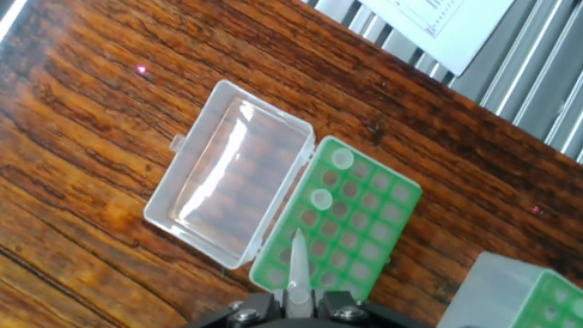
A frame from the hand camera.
Question: Which of these is closer to the viewer: pixel 394,35 or pixel 366,169?
Options: pixel 394,35 | pixel 366,169
Answer: pixel 366,169

Question: I need to know: is pixel 553,184 over 30 centimetres from the camera?
Options: Yes | No
Answer: Yes

Question: does pixel 279,22 sit further than 100 centimetres away from the lens
Options: No | Yes
Answer: No

Question: What's the distance from my viewpoint to pixel 187,152?
Options: 81.9 centimetres | 12.7 centimetres | 44.1 centimetres | 23.7 centimetres
Answer: 44.1 centimetres

Question: Guess how far pixel 274,174 is from the lens.
Options: 49.0 centimetres | 29.0 centimetres
Answer: 49.0 centimetres

Question: does pixel 95,170 sit further than 30 centimetres away from the lens
Options: Yes | No
Answer: Yes

